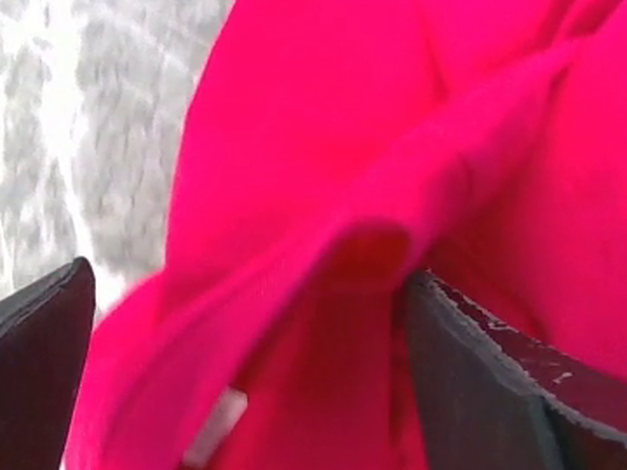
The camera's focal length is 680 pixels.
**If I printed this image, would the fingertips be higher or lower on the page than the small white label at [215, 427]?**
Higher

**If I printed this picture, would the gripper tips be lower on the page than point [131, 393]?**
No

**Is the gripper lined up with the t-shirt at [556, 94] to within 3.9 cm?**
No

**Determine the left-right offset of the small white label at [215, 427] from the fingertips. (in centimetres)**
left by 0.9

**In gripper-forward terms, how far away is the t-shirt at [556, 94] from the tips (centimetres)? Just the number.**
3.3

